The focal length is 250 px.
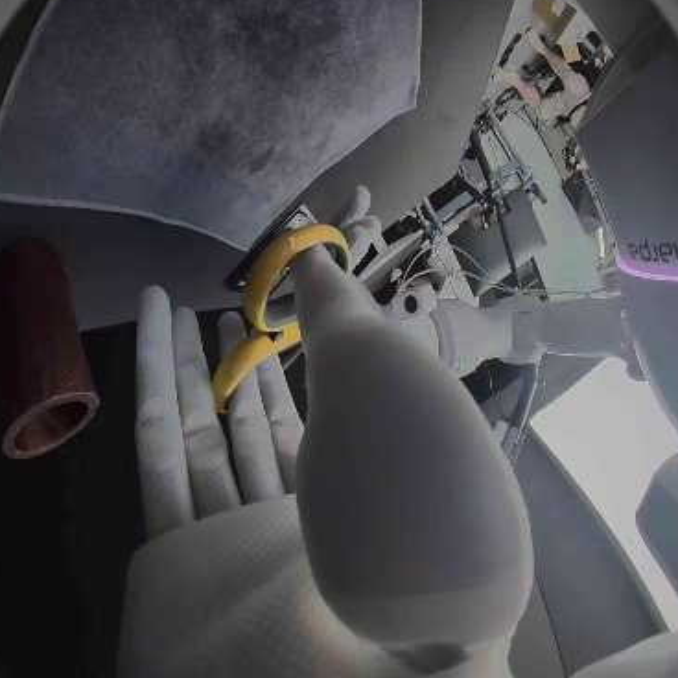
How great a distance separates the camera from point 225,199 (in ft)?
0.808

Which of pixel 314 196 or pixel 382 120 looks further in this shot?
pixel 314 196

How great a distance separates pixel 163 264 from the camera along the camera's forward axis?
25.2cm

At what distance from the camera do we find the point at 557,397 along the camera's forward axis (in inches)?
66.34

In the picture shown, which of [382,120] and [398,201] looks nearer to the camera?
[382,120]

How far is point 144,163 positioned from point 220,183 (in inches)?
3.38

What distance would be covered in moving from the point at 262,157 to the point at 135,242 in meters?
0.148

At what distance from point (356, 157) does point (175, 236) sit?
26.1 centimetres

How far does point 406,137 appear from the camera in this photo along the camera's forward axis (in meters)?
0.355

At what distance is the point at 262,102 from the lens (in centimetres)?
17.6

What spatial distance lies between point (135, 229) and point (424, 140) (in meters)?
0.456

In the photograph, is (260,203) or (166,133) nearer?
(166,133)

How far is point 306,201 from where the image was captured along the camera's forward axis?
361 millimetres

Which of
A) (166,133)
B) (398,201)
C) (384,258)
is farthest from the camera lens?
(384,258)

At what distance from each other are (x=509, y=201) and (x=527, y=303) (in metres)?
1.109

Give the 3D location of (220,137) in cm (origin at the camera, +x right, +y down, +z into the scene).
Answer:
(-10.1, -14.3, 17.7)

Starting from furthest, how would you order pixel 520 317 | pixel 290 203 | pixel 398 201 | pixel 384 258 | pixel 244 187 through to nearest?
pixel 384 258 > pixel 398 201 > pixel 520 317 > pixel 290 203 > pixel 244 187

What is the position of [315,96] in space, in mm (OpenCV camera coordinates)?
(-21, -192, 204)

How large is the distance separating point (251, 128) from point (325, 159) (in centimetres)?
12.6

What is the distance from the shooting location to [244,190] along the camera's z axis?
25.6cm

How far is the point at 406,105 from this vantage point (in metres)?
0.282

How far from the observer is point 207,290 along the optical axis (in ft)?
1.237

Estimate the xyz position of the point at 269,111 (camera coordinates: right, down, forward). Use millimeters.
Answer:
(-61, -168, 189)
